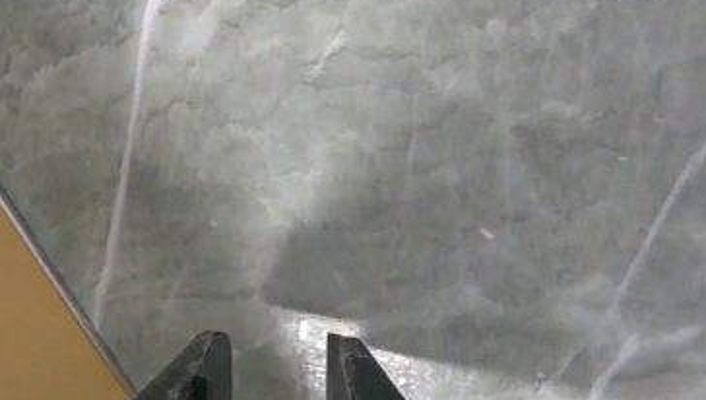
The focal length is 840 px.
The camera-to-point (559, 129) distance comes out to 14 centimetres.
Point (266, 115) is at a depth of 15 centimetres.
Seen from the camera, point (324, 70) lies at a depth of 15 centimetres.
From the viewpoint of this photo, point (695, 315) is 14 centimetres away.
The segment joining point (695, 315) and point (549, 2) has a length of 6 centimetres.
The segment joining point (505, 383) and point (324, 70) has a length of 6 centimetres.
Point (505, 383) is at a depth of 15 centimetres.
